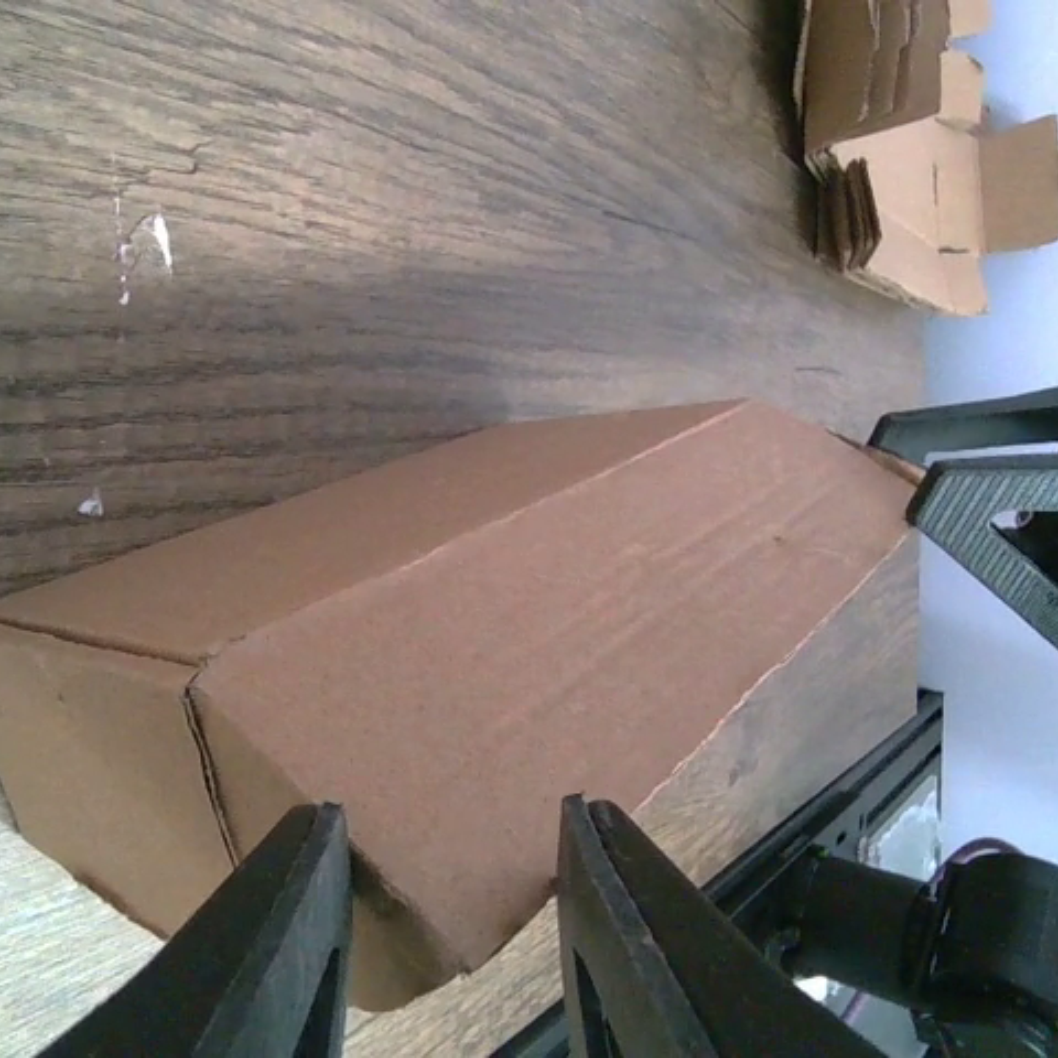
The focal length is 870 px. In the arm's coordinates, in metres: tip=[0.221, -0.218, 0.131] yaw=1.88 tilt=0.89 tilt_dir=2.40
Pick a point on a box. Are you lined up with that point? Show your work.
Box: pixel (521, 616)
Spot straight below the gripper: (455, 851)
Error right in the image ≈ 0.035 m
Error up in the image ≈ 0.021 m
Image right, in the arm's axes = (cos(yaw), sin(yaw)) = (cos(1.88), sin(1.88)) = (-0.304, 0.953)
Image up, in the arm's axes = (-sin(yaw), cos(yaw)) = (-0.953, -0.304)
Move = error right * image right + error up * image up = 0.035 * (-0.304, 0.953) + 0.021 * (-0.953, -0.304) = (-0.031, 0.027) m
Goal = tip + move = (0.221, -0.218) + (-0.031, 0.027) = (0.190, -0.191) m
Length of the move = sqrt((-0.031)^2 + 0.027^2) = 0.041 m
Lined up (within 0.02 m)? 0.041 >= 0.02, so no
